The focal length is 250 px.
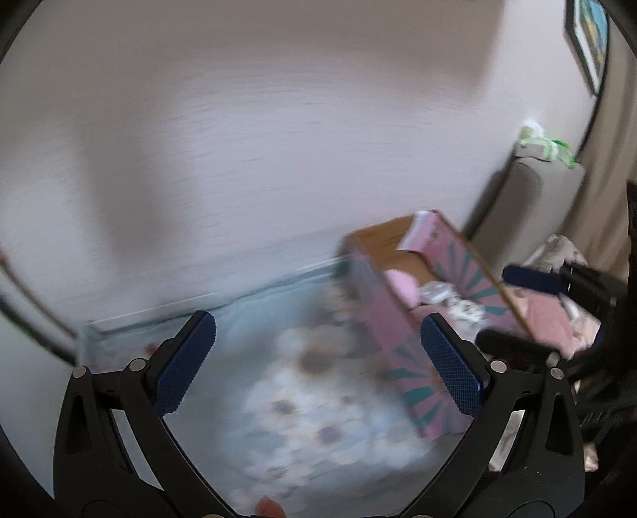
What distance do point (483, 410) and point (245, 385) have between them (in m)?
0.331

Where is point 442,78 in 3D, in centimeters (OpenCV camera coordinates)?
(15.9, -22.3, 21.4)

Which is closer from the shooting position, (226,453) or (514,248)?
(226,453)

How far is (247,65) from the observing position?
150 mm

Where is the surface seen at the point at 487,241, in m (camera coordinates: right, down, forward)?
(0.406, -0.040, 0.477)

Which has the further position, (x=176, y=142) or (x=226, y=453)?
(x=226, y=453)

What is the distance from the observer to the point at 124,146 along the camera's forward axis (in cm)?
15.1

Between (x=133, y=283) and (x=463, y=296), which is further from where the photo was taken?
(x=463, y=296)

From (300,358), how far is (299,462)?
0.517ft

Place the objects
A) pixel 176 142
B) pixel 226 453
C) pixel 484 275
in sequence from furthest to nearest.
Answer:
pixel 484 275
pixel 226 453
pixel 176 142

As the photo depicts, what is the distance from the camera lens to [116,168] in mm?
160

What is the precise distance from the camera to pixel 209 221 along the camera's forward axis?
0.830 feet

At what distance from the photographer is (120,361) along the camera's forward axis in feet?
0.961

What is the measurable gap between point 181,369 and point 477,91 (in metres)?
0.442

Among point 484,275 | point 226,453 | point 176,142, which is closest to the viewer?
point 176,142

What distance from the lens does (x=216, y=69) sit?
143 millimetres

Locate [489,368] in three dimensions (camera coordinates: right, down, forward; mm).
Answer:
(63, 40, 66)

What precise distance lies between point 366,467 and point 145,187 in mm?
423

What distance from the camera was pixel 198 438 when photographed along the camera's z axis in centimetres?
24.5

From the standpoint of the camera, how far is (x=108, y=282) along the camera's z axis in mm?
243

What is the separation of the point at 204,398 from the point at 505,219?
660mm

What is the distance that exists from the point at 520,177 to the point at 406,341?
0.421 metres

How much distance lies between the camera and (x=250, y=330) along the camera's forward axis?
36.9cm
